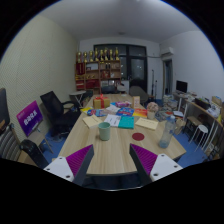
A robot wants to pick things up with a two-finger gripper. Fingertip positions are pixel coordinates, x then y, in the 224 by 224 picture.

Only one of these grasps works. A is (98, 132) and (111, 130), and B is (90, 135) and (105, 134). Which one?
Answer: A

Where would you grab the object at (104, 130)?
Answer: [[98, 132], [111, 131]]

